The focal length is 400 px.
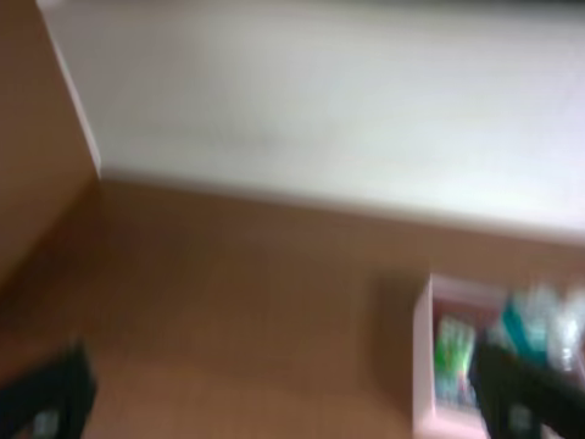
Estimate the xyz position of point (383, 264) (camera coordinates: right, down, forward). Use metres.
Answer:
(0.166, 0.082, 0.727)

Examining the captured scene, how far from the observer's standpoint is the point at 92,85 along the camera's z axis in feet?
2.569

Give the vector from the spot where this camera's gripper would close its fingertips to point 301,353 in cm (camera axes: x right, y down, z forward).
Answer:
(1.5, 16.7, 50.1)

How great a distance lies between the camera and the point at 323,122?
0.740m

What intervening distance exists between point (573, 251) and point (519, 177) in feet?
0.612

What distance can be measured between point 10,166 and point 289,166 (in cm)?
50.2

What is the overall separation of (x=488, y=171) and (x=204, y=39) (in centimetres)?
56.8

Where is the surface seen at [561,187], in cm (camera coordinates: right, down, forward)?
(50.3, -6.0, 74.1)

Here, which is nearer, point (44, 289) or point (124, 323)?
point (124, 323)

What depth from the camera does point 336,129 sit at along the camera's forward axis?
0.744 m

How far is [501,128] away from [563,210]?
234 mm

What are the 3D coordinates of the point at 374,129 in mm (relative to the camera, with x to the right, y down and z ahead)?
(151, -165, 730)

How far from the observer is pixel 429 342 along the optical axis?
20.77 inches

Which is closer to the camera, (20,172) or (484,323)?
(484,323)

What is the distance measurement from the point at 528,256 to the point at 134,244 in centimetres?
74.6

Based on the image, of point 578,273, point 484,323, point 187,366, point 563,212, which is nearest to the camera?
point 187,366

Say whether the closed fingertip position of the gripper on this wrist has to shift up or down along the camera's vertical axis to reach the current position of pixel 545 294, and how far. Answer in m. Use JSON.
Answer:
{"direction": "down", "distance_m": 0.060}

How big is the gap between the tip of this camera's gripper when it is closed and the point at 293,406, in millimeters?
495

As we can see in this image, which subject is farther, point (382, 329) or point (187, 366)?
point (382, 329)

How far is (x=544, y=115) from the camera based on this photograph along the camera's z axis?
65.8 centimetres

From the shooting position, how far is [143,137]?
83.8 centimetres

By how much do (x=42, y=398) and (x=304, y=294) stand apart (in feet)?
1.995

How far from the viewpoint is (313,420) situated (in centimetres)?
52.8

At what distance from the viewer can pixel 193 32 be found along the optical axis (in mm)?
677

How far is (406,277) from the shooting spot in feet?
2.316

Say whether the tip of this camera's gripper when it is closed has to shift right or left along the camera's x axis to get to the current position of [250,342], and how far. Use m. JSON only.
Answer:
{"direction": "left", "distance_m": 0.063}

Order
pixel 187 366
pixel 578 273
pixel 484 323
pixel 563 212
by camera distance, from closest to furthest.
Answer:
1. pixel 187 366
2. pixel 484 323
3. pixel 578 273
4. pixel 563 212
